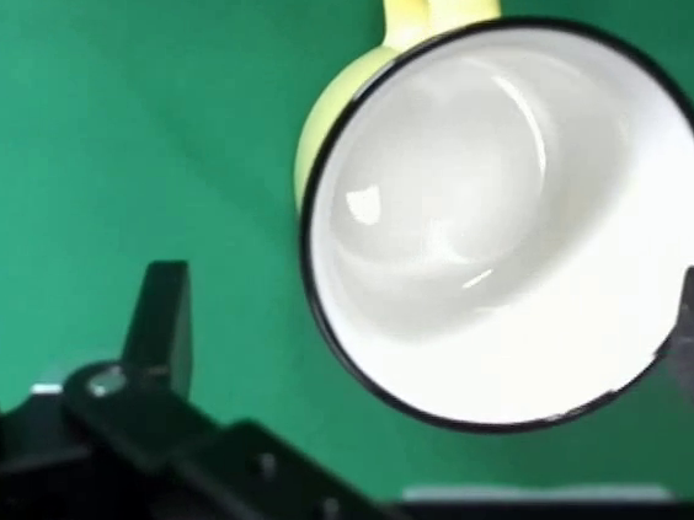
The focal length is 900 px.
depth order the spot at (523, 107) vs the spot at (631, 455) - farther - the spot at (631, 455)
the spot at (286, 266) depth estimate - 289 mm
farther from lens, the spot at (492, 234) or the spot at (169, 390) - the spot at (492, 234)
